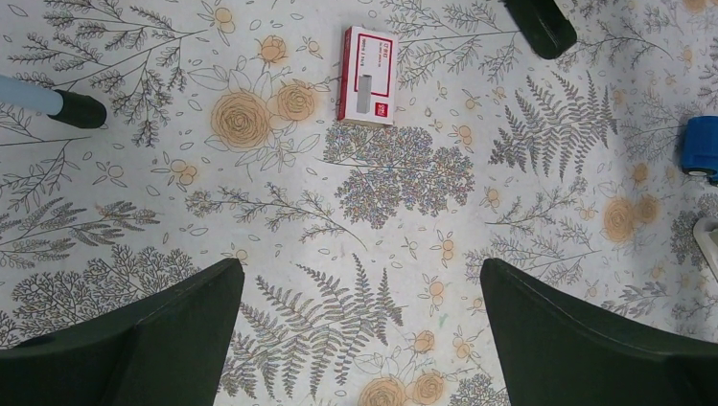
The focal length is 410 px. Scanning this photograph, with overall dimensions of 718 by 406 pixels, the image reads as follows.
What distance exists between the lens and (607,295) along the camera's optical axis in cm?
39.6

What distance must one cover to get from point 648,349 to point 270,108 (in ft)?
0.884

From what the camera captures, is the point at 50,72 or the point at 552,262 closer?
the point at 50,72

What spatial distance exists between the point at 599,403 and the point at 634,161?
0.415 meters

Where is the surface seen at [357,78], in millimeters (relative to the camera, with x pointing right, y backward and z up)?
(-1, -298, 89)

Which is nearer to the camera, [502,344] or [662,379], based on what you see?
[662,379]

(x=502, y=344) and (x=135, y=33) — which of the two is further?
(x=135, y=33)

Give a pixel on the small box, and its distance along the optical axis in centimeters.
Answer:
[366, 76], 30.0 centimeters

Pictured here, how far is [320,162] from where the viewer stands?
30.5 centimetres

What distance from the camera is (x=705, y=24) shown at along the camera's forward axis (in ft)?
1.451

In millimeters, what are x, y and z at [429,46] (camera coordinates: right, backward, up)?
(58, -334, 127)

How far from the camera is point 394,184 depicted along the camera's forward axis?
1.062 ft

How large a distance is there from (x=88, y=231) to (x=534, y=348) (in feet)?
0.866

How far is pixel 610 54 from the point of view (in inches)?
15.64

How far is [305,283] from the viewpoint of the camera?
301 millimetres

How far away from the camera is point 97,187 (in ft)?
0.852

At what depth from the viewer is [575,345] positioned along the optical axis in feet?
0.269

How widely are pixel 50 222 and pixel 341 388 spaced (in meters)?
0.224
